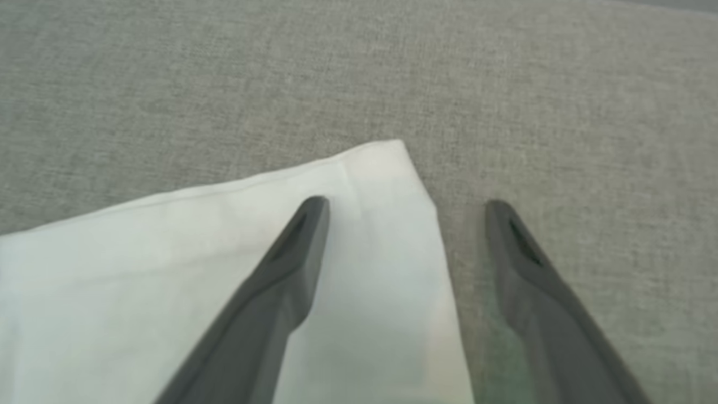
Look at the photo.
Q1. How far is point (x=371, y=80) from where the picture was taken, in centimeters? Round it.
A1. 13 centimeters

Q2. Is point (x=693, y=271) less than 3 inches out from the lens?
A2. No

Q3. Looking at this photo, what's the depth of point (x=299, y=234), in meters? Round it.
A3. 0.09 meters

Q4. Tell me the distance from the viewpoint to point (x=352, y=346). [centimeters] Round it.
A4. 10 centimeters

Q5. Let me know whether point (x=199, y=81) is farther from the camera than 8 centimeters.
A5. Yes

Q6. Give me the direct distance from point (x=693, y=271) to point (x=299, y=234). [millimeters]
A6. 106 millimeters

